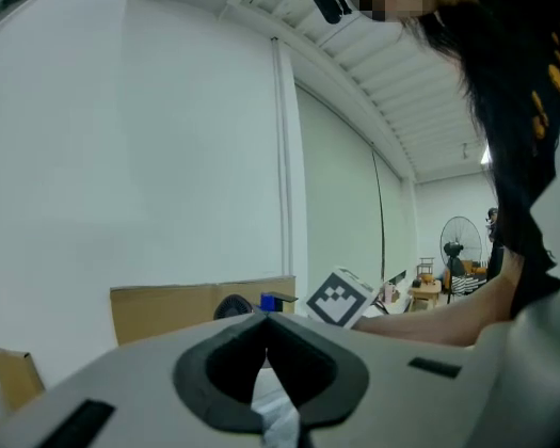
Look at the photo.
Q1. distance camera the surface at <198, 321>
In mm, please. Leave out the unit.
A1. 379

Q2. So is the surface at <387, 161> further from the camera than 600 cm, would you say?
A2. no

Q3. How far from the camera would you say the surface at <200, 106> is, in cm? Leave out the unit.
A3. 49.2

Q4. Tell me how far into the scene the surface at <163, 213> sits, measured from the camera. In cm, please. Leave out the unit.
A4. 39.0

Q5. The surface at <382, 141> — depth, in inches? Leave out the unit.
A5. 83.7

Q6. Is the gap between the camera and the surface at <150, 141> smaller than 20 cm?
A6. no

